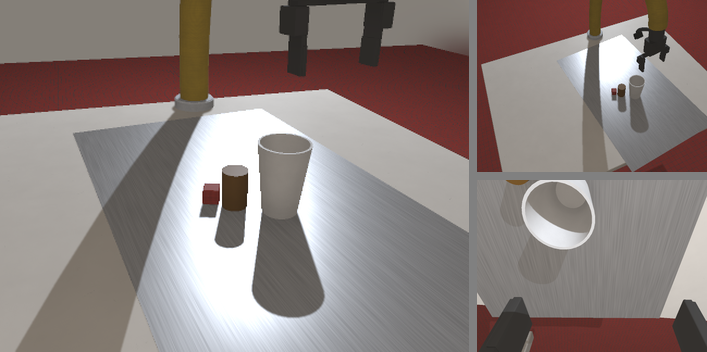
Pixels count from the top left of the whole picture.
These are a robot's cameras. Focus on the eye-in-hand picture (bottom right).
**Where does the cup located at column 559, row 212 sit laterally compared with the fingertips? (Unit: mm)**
The horizontal offset in the image from the tool tip to the cup located at column 559, row 212 is 60mm to the left.

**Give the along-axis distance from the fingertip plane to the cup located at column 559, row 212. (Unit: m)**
Along where the gripper points, the separation between its tips and the cup located at column 559, row 212 is 0.164m.

